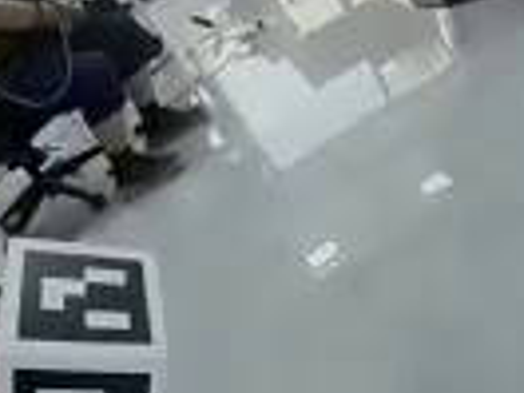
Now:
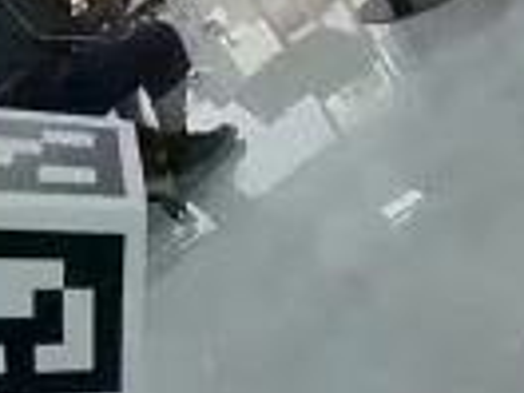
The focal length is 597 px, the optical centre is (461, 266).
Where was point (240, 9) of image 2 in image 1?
out of view
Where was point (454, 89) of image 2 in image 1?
[493, 84]
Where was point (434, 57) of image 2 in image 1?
[477, 49]
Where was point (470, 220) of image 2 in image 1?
[476, 229]
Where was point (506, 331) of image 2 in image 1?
[491, 348]
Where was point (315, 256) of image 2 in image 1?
[326, 241]
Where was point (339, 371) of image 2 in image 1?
[328, 360]
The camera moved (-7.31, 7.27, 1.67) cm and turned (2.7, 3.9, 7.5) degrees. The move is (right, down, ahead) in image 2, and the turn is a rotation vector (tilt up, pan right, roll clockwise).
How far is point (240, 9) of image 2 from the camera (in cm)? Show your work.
In image 1: out of view, so can't triangulate
Estimated depth: about 299.0 cm
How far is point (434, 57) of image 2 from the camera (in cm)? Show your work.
In image 1: (477, 49)
Lens distortion: too large to triangulate
Estimated depth: about 165.9 cm
